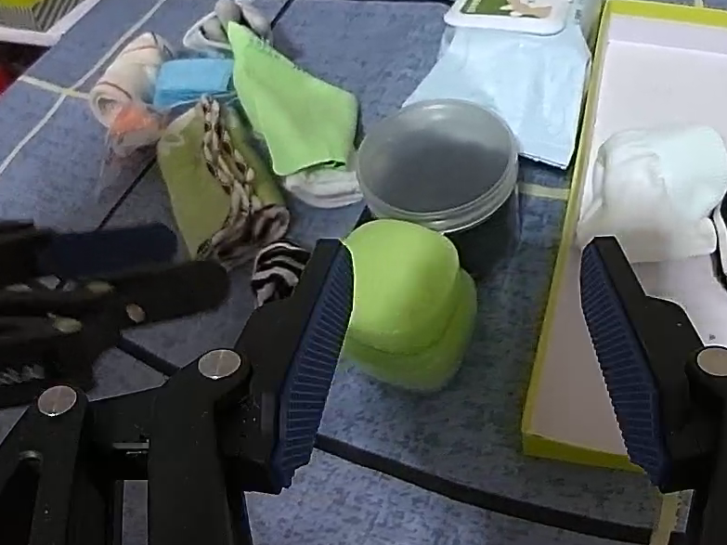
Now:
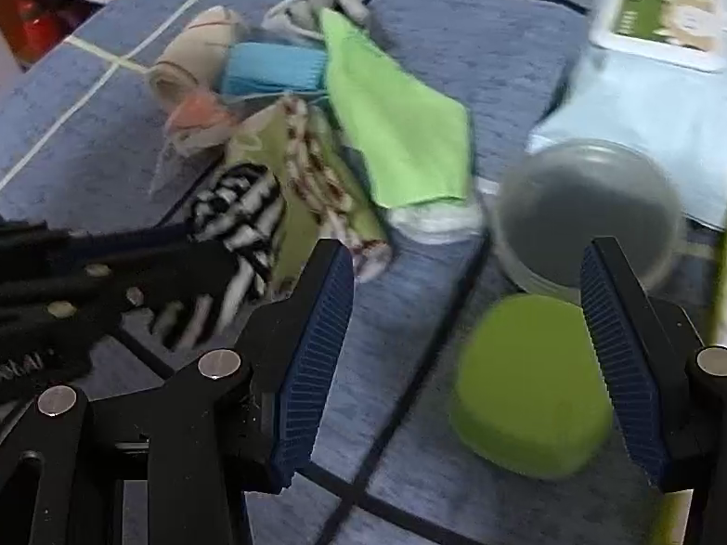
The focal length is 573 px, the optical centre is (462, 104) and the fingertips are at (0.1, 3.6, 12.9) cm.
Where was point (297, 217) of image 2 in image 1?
[211, 190]
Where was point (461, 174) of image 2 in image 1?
[344, 145]
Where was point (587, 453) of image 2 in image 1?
[453, 365]
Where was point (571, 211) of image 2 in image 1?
[421, 156]
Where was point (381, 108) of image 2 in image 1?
[277, 99]
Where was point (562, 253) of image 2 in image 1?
[416, 191]
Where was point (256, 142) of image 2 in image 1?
[179, 139]
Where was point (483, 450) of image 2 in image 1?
[369, 371]
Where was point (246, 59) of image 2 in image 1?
[171, 75]
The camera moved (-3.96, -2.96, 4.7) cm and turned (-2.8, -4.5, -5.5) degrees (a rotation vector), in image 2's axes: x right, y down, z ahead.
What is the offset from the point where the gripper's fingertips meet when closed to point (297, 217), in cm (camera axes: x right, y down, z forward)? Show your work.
In image 1: (211, 190)
Lens distortion: significant, but it mostly cancels in the depth
With the camera's turn undone = (211, 190) rotated by (2.8, 4.5, 5.5) degrees = (259, 138)
Shift in y = 138 - 217 = -79 px
Pixels from centre = 138 - 104 = 34 px
Depth = (focal length * move down - pixels from centre * move ahead) / shift = (573 * (-2.96) - 34 * 4.7) / (-79) = (-1696.08 - 159.8) / (-79) = -1855.88 / (-79) = 23.5 cm
Right of the camera ~ -7.1 cm
Down from the camera ~ 4.8 cm
From the fingertips = (right, down, depth) - fingertips = (-7.1, 4.8, 23.5) - (0.1, 3.6, 12.9) = (-7.2, 1.2, 10.6) cm
Would closing now pinch that exact spot? no
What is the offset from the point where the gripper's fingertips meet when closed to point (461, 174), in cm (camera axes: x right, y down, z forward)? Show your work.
In image 1: (344, 145)
Lens distortion: small
With the camera's turn undone = (344, 145) rotated by (2.8, 4.5, 5.5) degrees = (388, 107)
Shift in x = 388 - 461 = -73 px
Pixels from centre = 388 - 462 = -74 px
Depth = (focal length * move right - pixels from centre * move ahead) / shift = (573 * (-3.96) - (-74) * 4.7) / (-73) = (-2269.08 - (-347.8)) / (-73) = -1921.28 / (-73) = 26.3 cm
Right of the camera = (x - centre x) * depth / focal length = (461 - 462) * 26.3 / 573 = 0.0 cm
Down from the camera = (y - centre y) * depth / focal length = (174 - 104) * 26.3 / 573 = 3.2 cm
From the fingertips = (right, down, depth) - fingertips = (0.0, 3.2, 26.3) - (0.1, 3.6, 12.9) = (-0.1, -0.4, 13.4) cm
Would closing now pinch that exact spot? no
